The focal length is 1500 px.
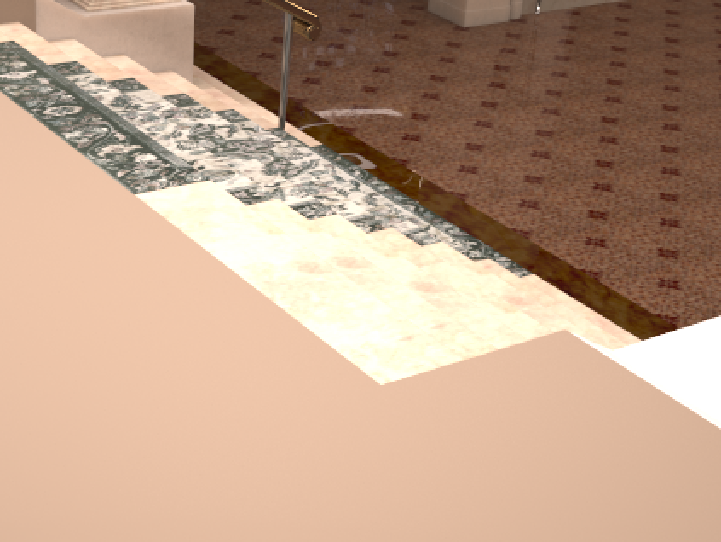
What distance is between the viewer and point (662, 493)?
13.6 ft

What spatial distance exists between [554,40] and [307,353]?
22.7 feet

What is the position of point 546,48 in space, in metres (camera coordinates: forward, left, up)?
(10.93, -1.35, 1.61)

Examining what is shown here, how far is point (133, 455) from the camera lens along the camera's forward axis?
411cm

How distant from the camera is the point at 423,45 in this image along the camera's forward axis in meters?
10.8

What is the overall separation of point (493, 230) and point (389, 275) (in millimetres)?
2523

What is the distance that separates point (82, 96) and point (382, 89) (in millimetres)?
3593

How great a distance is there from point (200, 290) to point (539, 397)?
1.21 m

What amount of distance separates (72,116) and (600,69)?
525 cm

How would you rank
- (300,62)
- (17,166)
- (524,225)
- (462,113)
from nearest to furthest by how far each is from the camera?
(17,166) < (524,225) < (462,113) < (300,62)

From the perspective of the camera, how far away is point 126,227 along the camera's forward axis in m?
5.40

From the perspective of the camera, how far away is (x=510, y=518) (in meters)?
3.98

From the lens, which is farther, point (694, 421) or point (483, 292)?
point (483, 292)

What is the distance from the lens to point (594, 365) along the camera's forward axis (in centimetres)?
476

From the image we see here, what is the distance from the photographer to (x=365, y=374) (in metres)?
4.60

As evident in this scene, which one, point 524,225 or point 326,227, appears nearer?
point 326,227

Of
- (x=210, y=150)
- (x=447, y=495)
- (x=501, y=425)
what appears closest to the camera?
(x=447, y=495)

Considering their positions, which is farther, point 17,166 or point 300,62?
point 300,62

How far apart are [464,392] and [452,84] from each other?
5.74m

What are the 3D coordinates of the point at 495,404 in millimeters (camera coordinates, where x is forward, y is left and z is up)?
(4499, -406, -403)

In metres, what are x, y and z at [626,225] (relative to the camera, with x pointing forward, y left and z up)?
(8.19, -1.46, 0.25)

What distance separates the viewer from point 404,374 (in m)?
4.62

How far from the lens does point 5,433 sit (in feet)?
13.6
